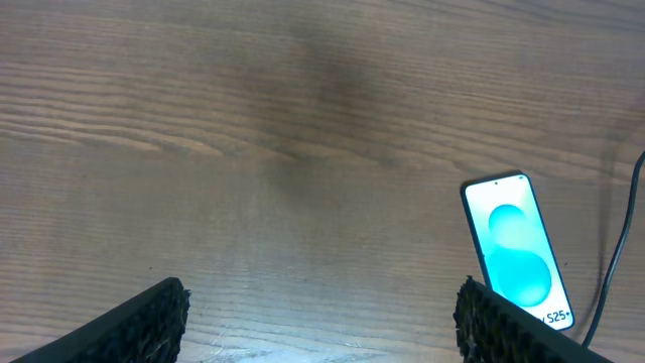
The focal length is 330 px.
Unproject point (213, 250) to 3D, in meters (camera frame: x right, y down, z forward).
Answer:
(-0.106, 0.065, 0.310)

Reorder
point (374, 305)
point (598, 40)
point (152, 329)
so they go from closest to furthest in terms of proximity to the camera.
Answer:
point (152, 329)
point (374, 305)
point (598, 40)

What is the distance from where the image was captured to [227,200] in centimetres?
32.0

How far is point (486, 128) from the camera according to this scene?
357mm

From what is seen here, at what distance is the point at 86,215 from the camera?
0.307m

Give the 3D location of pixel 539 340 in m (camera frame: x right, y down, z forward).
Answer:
(0.041, 0.030, 0.062)

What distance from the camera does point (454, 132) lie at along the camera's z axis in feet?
1.159

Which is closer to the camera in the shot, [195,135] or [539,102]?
[195,135]

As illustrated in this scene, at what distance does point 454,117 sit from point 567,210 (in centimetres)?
15.6

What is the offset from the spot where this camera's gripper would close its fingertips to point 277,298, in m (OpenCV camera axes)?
(-0.043, 0.075, 0.210)

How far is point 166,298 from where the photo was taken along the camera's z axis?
0.278ft

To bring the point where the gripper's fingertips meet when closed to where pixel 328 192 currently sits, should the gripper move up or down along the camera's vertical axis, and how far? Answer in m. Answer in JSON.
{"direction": "up", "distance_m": 0.024}

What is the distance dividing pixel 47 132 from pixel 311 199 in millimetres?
268

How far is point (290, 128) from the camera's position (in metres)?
0.340

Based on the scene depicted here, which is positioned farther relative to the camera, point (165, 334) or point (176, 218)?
point (176, 218)

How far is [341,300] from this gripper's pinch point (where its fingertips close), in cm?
22.9

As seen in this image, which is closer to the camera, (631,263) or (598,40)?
(631,263)

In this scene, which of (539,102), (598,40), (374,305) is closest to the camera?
(374,305)

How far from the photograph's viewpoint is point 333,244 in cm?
32.0

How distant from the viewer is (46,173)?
12.26 inches

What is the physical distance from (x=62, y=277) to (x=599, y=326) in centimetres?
51.7

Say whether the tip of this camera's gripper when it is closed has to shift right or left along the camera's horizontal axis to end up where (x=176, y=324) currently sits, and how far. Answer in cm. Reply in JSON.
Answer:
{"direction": "left", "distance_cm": 4.0}

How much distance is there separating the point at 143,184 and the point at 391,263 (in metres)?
0.254

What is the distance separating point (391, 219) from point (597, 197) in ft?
0.757

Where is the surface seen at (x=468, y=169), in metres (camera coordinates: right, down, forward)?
(0.152, -0.013, 0.346)

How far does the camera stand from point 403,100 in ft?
1.168

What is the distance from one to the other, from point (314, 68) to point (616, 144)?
35.0 cm
